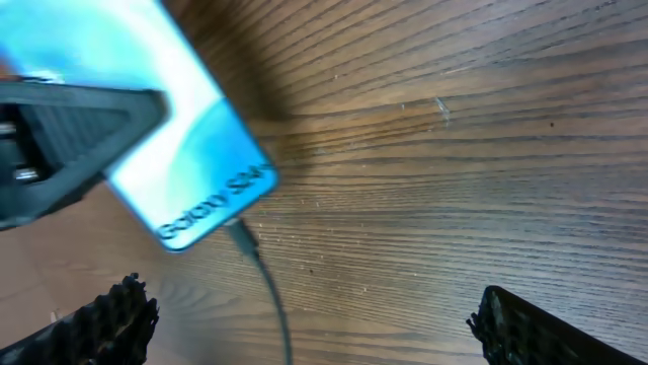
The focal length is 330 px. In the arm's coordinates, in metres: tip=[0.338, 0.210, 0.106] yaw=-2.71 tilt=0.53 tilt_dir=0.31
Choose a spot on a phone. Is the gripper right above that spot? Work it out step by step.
Phone: pixel (196, 171)
Going straight down, the gripper lands at: (424, 179)
Error right in the picture ≈ -0.102 m
Error up in the picture ≈ 0.008 m
Picture right, in the arm's axes = (cos(yaw), sin(yaw)) = (cos(-2.71), sin(-2.71)) = (-0.908, -0.418)
Picture up, in the arm's axes = (-sin(yaw), cos(yaw)) = (0.418, -0.908)
Move = error right × picture right + error up × picture up = -0.102 × (-0.908, -0.418) + 0.008 × (0.418, -0.908) = (0.096, 0.035) m
Target = tip + move = (0.338, 0.210) + (0.096, 0.035) = (0.434, 0.245) m
Distance to move = √(0.096² + 0.035²) = 0.102 m
Lined up (within 0.02 m)? 0.102 ≥ 0.02, so no
